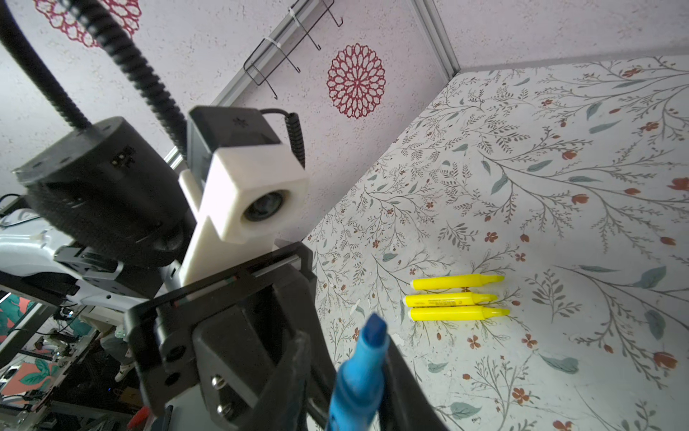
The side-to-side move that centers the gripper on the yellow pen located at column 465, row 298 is 157 mm to the right.
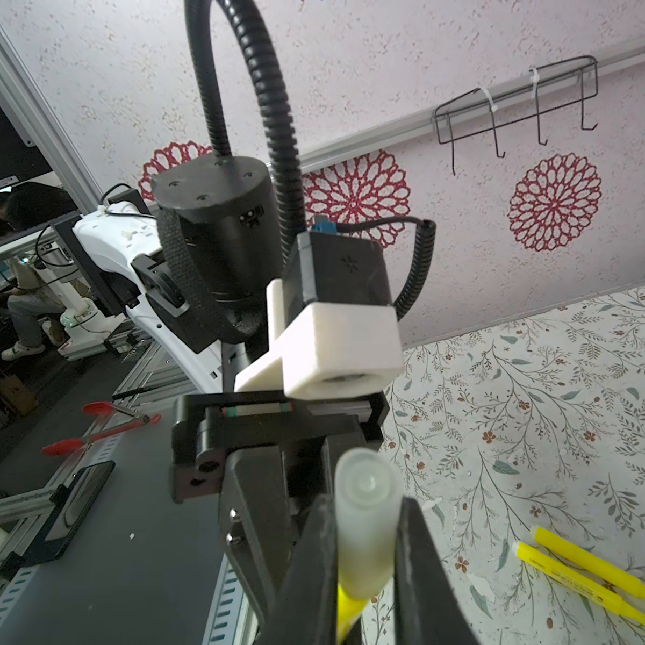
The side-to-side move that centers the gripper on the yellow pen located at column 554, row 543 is 198 mm to the right.
